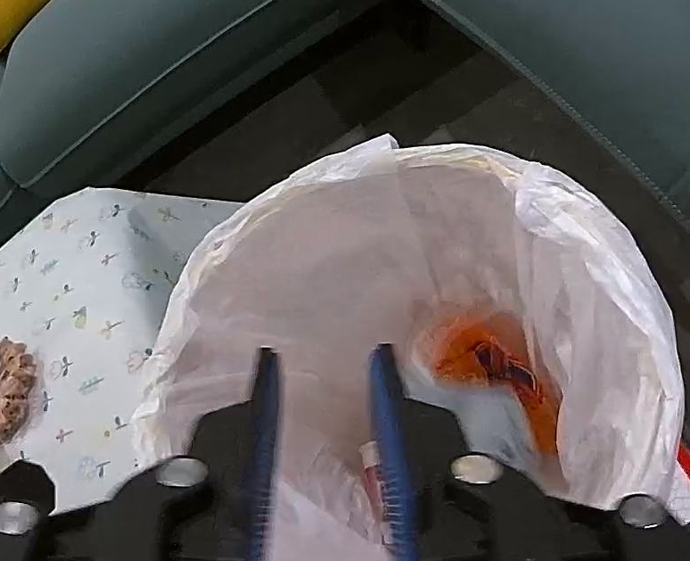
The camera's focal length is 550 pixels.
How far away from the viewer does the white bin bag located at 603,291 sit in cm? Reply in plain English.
The white bin bag located at 603,291 sits 22.5 cm from the camera.
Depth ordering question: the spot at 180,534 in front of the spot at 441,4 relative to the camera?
Yes
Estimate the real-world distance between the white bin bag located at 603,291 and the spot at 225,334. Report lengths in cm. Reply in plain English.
The white bin bag located at 603,291 and the spot at 225,334 sit about 20.6 cm from each other.
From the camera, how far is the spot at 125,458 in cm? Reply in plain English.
Seen from the camera, the spot at 125,458 lies at a depth of 29.8 cm.
